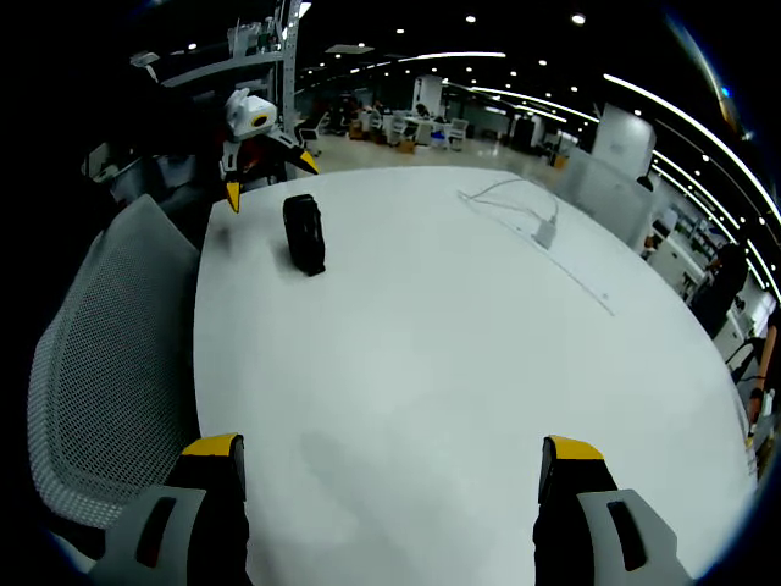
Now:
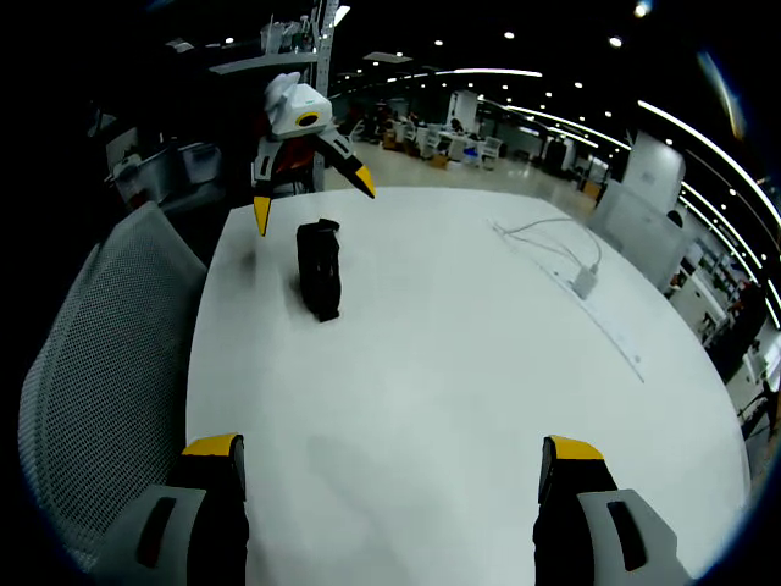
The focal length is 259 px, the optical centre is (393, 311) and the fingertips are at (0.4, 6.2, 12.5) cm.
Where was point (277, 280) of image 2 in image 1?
[267, 249]
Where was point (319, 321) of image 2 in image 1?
[307, 276]
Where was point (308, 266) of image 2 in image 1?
[295, 231]
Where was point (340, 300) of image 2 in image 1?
[325, 258]
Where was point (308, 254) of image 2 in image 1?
[294, 222]
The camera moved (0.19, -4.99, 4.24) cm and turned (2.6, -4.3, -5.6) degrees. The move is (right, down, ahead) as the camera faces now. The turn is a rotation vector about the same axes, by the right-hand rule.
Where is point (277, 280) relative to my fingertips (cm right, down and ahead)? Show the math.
Same point in image 1: (267, 249)
Lens distortion: too large to triangulate
Estimated depth ≈ 31.1 cm
Right of the camera ≈ -15.1 cm
Down from the camera ≈ -4.1 cm
From the fingertips = (right, down, depth) − fingertips = (-15.1, -4.1, 31.1) − (0.4, 6.2, 12.5) = (-15.5, -10.3, 18.6) cm
Between the fingers? no
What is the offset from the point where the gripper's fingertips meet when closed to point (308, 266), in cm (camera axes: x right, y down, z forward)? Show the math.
Same point in image 1: (295, 231)
Lens distortion: too large to triangulate
Estimated depth ≈ 27.5 cm
Right of the camera ≈ -9.6 cm
Down from the camera ≈ -5.0 cm
From the fingertips = (right, down, depth) − fingertips = (-9.6, -5.0, 27.5) − (0.4, 6.2, 12.5) = (-10.0, -11.2, 15.0) cm
Between the fingers? no
